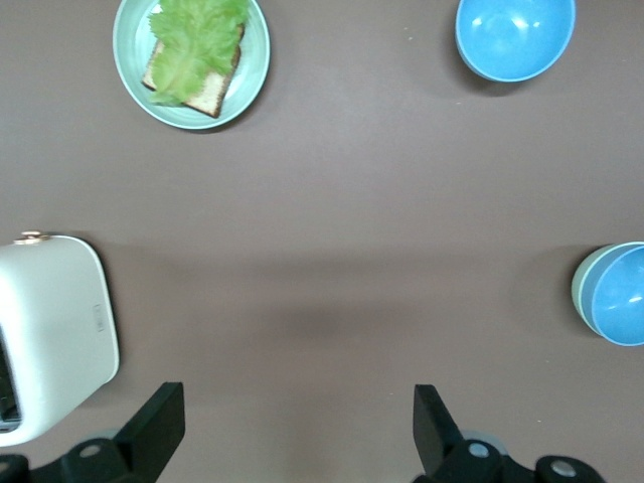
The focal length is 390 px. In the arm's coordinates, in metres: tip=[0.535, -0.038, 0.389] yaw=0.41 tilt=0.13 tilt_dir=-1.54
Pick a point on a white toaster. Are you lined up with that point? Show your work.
White toaster: pixel (58, 347)
Spot straight below the gripper: (331, 230)
Offset right in the picture: about -0.325 m
Offset up in the picture: about -0.116 m
Picture right, in the arm's axes = (cos(yaw), sin(yaw)) = (cos(0.41), sin(0.41)) = (0.917, 0.399)
Picture up, in the arm's axes = (-sin(yaw), cos(yaw)) = (-0.399, 0.917)
Move = offset right * picture right + offset up * picture up = -0.325 * (0.917, 0.399) + (-0.116) * (-0.399, 0.917) = (-0.252, -0.236) m
Target = tip + move = (0.535, -0.038) + (-0.252, -0.236) = (0.283, -0.274) m
Distance to move = sqrt((-0.252)^2 + (-0.236)^2) = 0.345 m
Lined up (within 0.02 m)? 0.345 >= 0.02, so no
